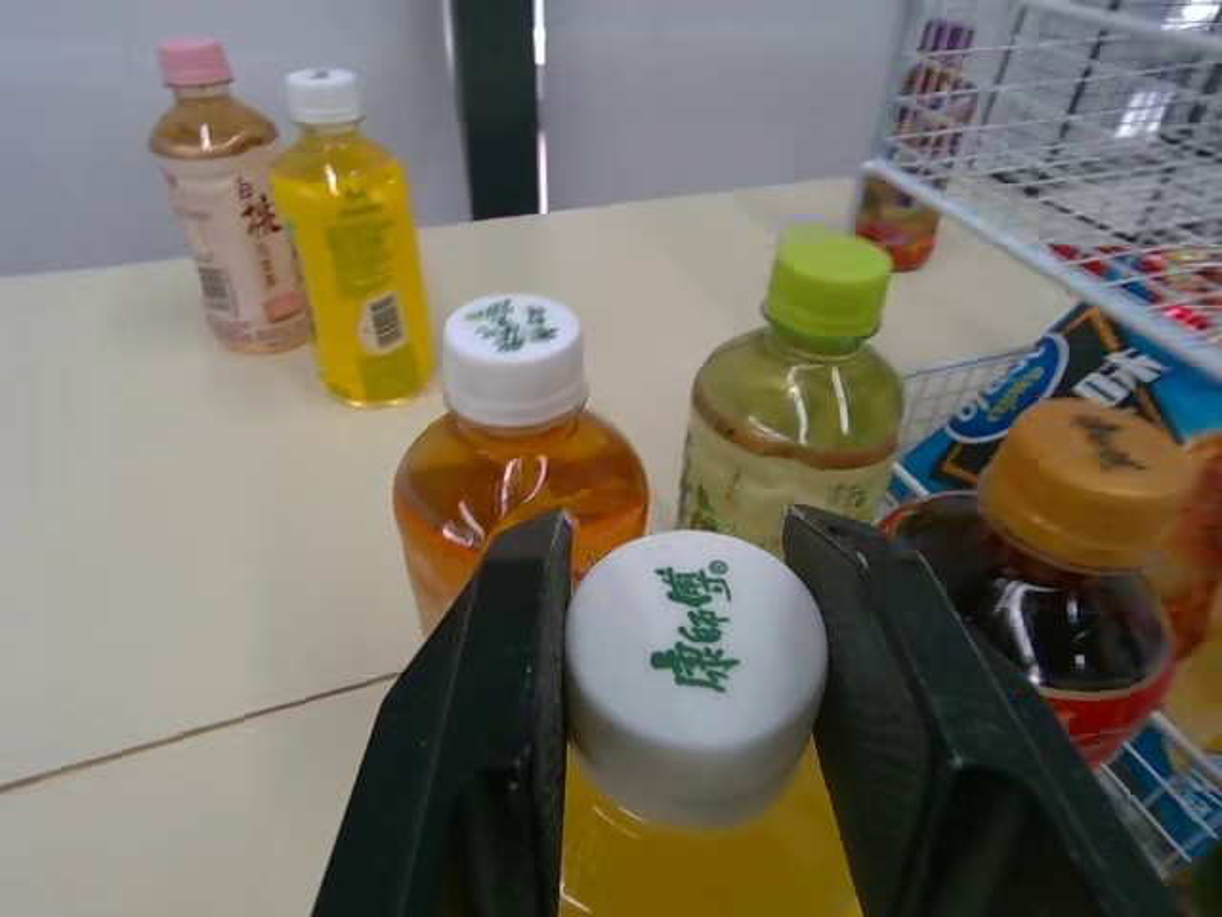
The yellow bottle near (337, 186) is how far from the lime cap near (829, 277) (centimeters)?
23.8 cm.
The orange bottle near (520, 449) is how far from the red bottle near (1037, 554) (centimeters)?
10.4 cm.
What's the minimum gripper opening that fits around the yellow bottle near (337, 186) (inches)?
2.1 in.
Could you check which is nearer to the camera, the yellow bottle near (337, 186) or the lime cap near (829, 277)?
The lime cap.
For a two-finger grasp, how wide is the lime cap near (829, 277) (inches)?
1.1 in.
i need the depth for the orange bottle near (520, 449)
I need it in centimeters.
16.7 cm.
